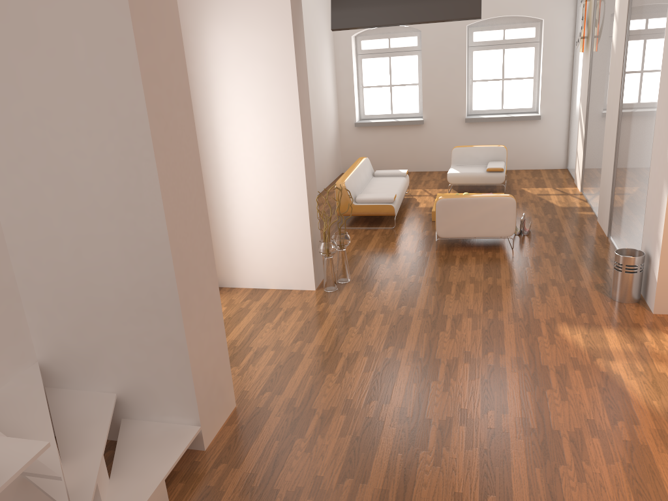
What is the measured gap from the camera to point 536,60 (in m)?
10.5

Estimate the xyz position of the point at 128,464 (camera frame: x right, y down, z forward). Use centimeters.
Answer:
(-120, 124, 336)

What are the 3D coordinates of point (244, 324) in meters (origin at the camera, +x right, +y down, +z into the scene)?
(-0.84, 0.69, 5.43)

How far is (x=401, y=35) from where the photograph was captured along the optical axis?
1094cm

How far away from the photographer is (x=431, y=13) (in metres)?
5.27

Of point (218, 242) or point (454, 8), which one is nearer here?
point (454, 8)

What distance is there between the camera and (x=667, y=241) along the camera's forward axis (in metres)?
4.83

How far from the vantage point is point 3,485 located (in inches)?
84.6

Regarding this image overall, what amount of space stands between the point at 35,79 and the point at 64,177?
0.54 m

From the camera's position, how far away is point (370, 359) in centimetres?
466

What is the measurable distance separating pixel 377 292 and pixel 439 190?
4.35 metres

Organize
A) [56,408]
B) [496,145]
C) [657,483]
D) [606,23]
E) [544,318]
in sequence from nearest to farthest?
1. [657,483]
2. [56,408]
3. [544,318]
4. [606,23]
5. [496,145]

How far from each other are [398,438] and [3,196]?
283cm

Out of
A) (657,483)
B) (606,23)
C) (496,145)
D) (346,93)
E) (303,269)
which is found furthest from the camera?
(346,93)

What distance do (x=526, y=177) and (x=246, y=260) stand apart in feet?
20.1

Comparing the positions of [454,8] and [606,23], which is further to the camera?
[606,23]

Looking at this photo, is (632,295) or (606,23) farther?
(606,23)

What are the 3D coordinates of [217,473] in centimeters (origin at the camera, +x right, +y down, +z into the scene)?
(-70, 135, 350)

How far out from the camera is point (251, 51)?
540 cm

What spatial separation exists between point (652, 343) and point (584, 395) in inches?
40.5

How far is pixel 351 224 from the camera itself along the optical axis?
326 inches

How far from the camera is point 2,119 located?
128 inches

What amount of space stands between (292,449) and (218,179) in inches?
124
